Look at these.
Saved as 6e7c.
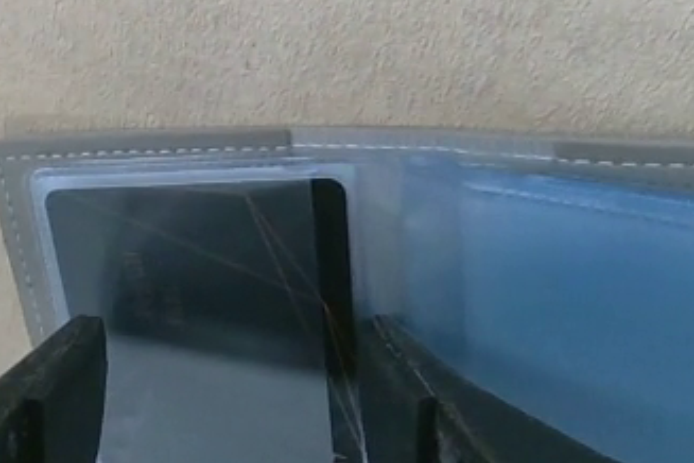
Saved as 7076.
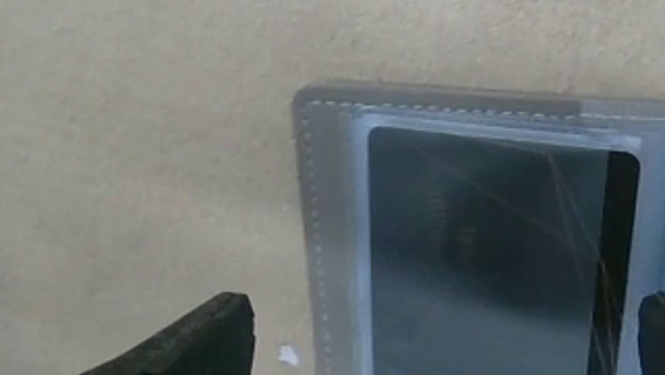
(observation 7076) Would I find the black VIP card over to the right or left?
Right.
